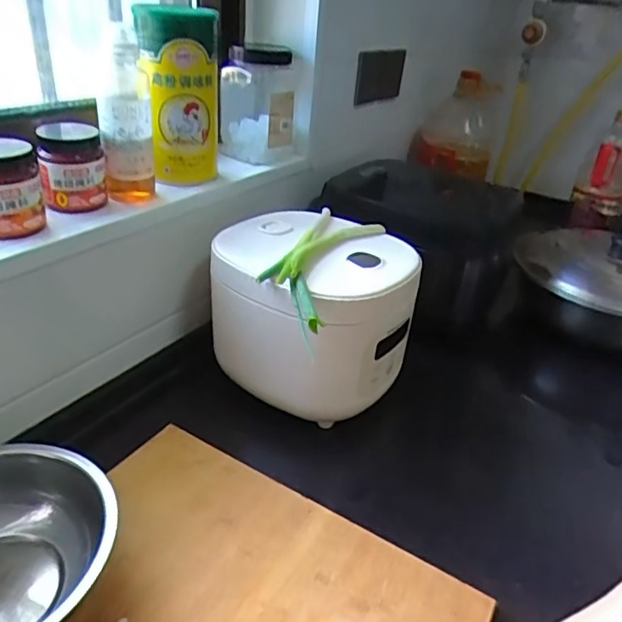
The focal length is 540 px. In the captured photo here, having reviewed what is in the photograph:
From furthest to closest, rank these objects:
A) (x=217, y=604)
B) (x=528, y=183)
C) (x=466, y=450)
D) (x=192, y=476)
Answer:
(x=528, y=183)
(x=466, y=450)
(x=192, y=476)
(x=217, y=604)

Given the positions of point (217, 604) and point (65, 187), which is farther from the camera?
point (65, 187)

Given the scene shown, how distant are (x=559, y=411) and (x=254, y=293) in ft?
1.91

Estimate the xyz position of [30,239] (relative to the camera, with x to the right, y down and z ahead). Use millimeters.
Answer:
(-291, -74, 564)

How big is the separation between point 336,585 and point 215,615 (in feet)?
0.35

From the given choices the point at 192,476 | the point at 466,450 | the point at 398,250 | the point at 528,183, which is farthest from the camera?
the point at 528,183

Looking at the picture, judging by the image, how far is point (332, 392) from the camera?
62.2 cm

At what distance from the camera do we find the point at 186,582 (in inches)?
18.65

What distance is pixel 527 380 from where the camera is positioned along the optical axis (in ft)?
2.82

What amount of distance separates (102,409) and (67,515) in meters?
0.21

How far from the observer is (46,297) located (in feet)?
2.73

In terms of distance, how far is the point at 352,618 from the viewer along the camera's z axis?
452 millimetres

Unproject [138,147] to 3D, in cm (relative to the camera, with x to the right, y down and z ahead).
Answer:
(-20.1, -19.1, 63.5)

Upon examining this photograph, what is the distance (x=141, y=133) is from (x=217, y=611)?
50.3cm

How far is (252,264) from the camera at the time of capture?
2.073ft

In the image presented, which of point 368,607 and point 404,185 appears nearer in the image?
point 368,607

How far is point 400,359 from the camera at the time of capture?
2.139 ft

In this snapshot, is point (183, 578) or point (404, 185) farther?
point (404, 185)

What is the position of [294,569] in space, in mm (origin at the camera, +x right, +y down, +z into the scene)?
(-15, 231, 485)

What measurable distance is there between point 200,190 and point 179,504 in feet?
1.39

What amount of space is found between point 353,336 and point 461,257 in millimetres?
265

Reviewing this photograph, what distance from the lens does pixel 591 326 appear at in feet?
2.60

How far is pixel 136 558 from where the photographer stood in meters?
0.49
